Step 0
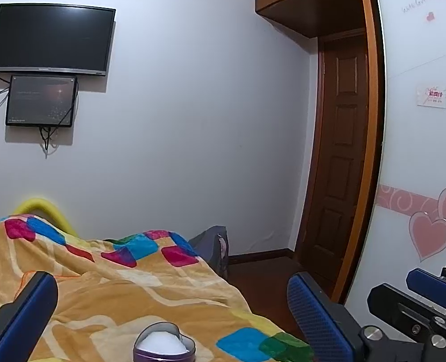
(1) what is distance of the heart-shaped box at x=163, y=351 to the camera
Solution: 37.6 cm
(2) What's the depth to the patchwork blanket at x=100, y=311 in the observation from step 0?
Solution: 44.6 cm
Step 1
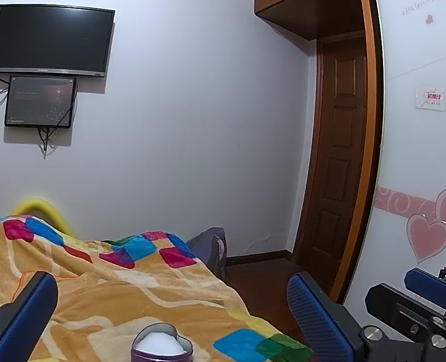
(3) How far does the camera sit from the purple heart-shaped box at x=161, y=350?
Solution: 38.2 cm
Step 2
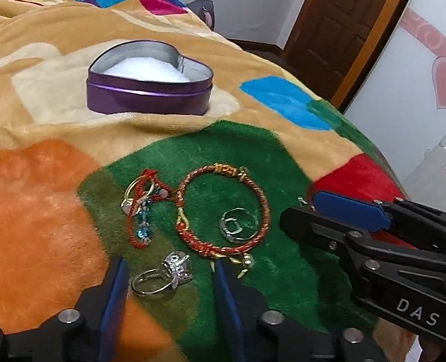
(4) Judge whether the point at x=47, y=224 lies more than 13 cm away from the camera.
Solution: Nope
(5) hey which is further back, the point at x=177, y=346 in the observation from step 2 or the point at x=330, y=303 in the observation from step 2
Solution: The point at x=330, y=303 in the observation from step 2
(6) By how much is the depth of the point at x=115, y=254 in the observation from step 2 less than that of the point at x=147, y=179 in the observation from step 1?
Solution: 157.2 cm
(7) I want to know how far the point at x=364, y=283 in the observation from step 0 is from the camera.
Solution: 117.2 cm
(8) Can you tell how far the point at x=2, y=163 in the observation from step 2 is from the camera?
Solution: 12.0 cm
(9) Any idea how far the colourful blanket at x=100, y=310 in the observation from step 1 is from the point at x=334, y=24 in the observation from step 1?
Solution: 232.8 cm
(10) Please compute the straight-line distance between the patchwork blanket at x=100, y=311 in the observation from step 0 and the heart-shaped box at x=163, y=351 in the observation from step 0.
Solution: 16.0 cm
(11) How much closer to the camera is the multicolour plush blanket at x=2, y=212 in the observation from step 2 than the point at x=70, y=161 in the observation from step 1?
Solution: 132.1 cm
